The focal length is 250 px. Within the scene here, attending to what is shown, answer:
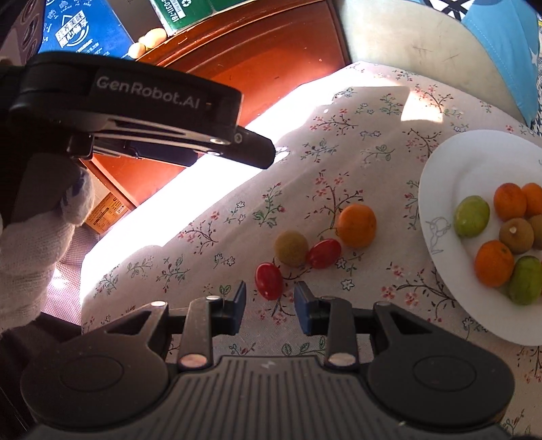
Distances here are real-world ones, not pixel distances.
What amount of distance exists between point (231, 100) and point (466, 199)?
0.174 metres

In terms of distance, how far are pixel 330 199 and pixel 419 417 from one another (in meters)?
0.200

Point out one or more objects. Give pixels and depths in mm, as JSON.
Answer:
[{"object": "white plate", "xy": [440, 176], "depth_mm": 174}, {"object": "olive-yellow fruit", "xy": [291, 247], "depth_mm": 188}]

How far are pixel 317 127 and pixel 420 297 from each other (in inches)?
9.00

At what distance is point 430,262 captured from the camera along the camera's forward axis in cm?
15.6

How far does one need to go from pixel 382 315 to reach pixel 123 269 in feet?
0.976

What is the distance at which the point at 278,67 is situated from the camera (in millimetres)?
323

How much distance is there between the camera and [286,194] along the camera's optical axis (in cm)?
24.6

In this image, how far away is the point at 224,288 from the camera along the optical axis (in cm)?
21.1

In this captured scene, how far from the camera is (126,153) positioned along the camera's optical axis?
0.491 ft

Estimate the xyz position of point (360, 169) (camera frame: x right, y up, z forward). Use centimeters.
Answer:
(9.0, 5.6, 22.7)

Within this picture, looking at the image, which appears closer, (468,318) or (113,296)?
(468,318)

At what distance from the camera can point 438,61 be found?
8.91 inches

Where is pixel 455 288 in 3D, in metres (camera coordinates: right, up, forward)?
(0.122, -0.040, 0.126)

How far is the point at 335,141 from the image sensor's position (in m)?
0.265

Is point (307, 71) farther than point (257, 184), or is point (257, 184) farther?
point (307, 71)

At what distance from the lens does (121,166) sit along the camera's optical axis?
304 mm

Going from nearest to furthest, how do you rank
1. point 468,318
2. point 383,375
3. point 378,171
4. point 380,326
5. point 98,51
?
point 383,375 < point 380,326 < point 468,318 < point 378,171 < point 98,51
